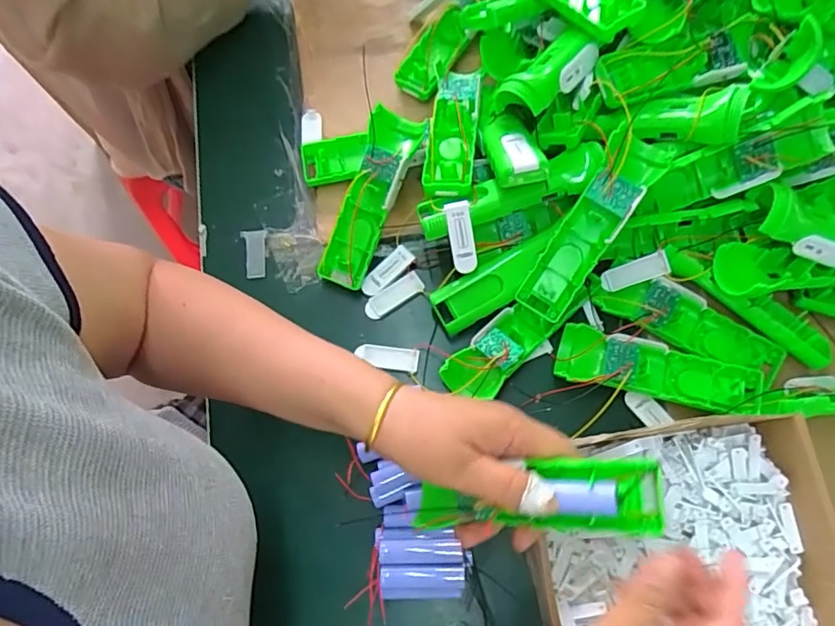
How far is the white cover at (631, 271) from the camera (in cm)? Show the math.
Endpoints: (600, 283), (668, 262)
Real span ≈ 6.2 cm
Span in the image = √((668 − 600)² + (283 − 262)²) = 71 px
Focal length ≈ 540 px
Distance = focal length × real span ÷ span in the image = 540 × 6.2 ÷ 71 = 47.2 cm
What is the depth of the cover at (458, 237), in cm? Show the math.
Endpoints: (455, 201), (467, 274)
Real span ≈ 6.2 cm
Span in the image = √((467 − 455)² + (274 − 201)²) = 74 px
Distance = focal length × real span ÷ span in the image = 540 × 6.2 ÷ 74 = 45.2 cm
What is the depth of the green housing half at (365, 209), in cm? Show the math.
Endpoints: (402, 117), (337, 286)
Real span ≈ 16.4 cm
Span in the image = √((402 − 337)² + (286 − 117)²) = 181 px
Distance = focal length × real span ÷ span in the image = 540 × 16.4 ÷ 181 = 48.9 cm
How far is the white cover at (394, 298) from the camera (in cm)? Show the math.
Endpoints: (366, 315), (421, 279)
Real span ≈ 6.0 cm
Span in the image = √((421 − 366)² + (315 − 279)²) = 66 px
Distance = focal length × real span ÷ span in the image = 540 × 6.0 ÷ 66 = 49.1 cm
